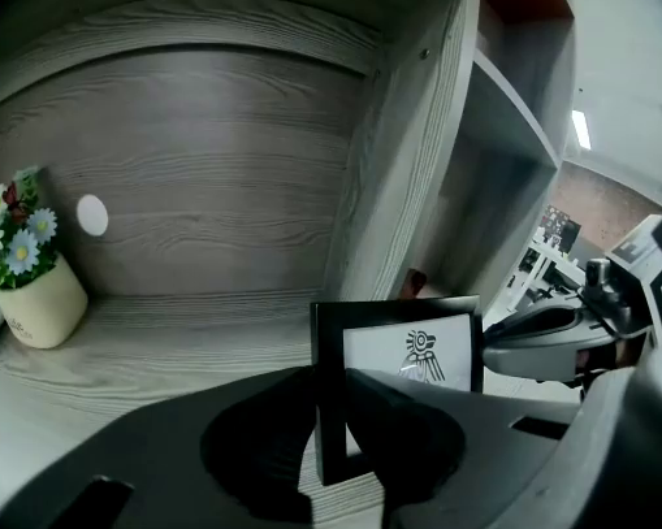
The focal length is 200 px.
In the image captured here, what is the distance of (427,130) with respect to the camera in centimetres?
10.3

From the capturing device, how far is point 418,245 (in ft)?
0.43

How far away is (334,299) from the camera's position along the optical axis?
255 mm

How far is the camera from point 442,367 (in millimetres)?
122

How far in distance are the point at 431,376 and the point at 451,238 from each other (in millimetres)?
301

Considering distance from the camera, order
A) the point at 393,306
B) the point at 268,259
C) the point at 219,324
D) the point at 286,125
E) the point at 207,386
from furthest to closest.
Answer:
1. the point at 268,259
2. the point at 219,324
3. the point at 286,125
4. the point at 207,386
5. the point at 393,306

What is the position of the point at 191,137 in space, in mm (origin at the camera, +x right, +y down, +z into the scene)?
(-135, -124, 147)

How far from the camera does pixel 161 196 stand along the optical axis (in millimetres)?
163

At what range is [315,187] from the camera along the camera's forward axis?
21.6cm

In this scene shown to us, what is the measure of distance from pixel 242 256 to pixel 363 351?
184 mm

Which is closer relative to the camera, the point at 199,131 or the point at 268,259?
the point at 199,131

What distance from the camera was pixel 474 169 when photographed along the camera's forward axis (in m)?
0.27

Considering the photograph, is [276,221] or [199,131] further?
[276,221]

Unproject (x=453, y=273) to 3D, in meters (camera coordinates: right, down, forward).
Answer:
(0.242, 0.018, 0.349)

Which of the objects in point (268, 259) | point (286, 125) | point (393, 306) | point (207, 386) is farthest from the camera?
point (268, 259)

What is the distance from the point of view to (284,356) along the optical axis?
18.5cm

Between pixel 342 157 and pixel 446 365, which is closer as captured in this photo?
pixel 446 365

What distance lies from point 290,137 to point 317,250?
0.458 ft

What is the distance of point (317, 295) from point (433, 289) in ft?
0.76

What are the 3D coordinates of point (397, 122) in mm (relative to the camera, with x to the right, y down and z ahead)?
(51, -110, 128)

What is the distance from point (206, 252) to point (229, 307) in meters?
0.07

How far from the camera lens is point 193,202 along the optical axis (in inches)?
7.05

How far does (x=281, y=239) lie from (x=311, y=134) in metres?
0.12
